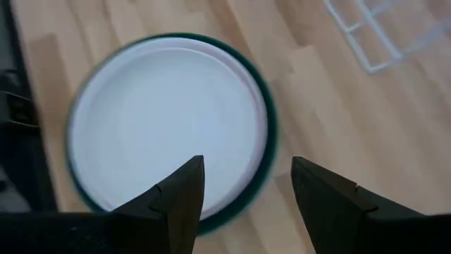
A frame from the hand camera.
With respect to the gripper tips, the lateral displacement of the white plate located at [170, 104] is 0.084 meters to the left.
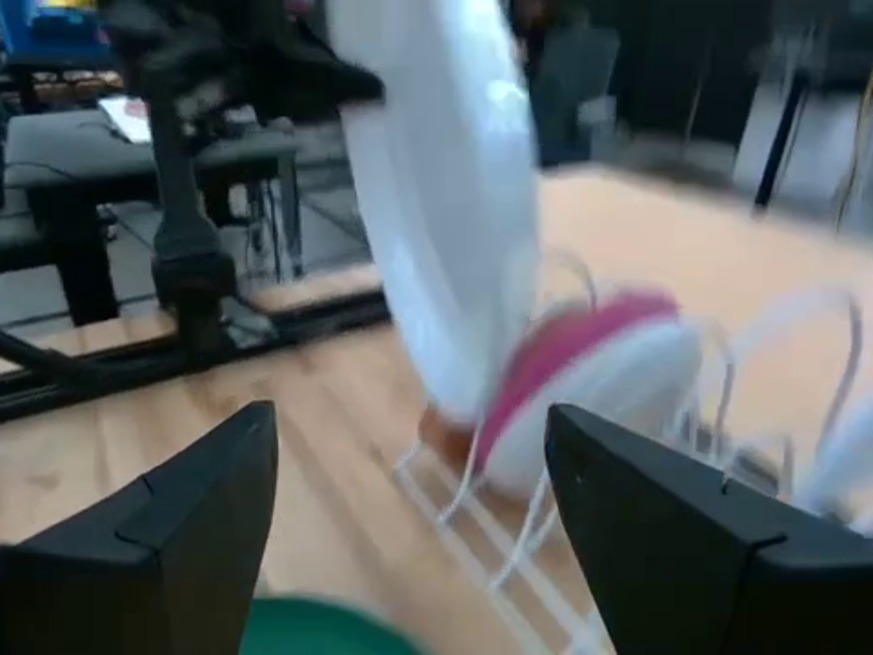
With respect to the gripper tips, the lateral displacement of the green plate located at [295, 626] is 0.054 meters to the left.
